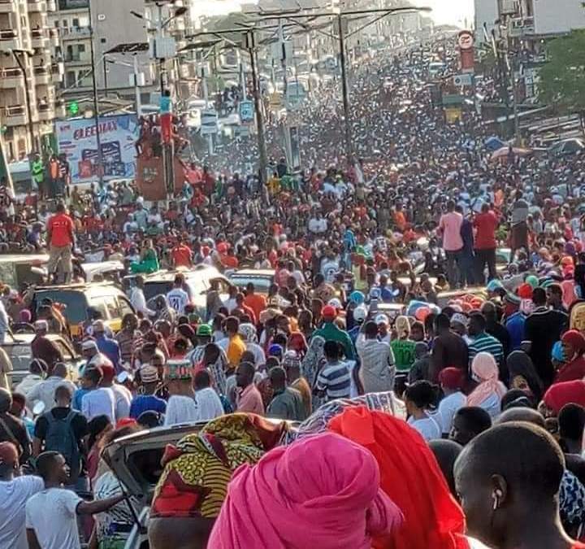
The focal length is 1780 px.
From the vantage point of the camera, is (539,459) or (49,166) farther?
(49,166)

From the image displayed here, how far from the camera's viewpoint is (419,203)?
39.3m

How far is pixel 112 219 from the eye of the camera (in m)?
42.0

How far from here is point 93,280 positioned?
1036 inches

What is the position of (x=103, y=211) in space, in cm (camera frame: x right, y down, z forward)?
(-484, -162, 4547)

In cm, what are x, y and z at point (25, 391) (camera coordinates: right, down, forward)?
(-210, 92, 1397)

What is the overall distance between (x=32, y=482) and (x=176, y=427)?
3163 mm

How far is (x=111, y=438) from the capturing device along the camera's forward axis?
23.8 ft

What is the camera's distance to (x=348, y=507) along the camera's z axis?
3.10 metres

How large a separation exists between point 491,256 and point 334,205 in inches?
554

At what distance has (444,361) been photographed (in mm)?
11859

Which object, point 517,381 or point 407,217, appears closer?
point 517,381

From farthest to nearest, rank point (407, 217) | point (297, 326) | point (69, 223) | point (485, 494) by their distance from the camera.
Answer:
point (407, 217)
point (69, 223)
point (297, 326)
point (485, 494)

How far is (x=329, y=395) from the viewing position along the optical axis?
12.7 meters

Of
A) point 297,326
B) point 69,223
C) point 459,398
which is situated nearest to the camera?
point 459,398

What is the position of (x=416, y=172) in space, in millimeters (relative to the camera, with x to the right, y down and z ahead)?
(4168, -3417, 59719)

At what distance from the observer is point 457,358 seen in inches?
464

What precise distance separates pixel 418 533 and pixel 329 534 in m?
0.49

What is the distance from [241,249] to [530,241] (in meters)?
5.64

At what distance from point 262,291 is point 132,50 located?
3511 cm

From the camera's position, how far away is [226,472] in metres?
3.88

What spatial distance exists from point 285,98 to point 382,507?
67419 mm

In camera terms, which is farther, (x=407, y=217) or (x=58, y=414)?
(x=407, y=217)
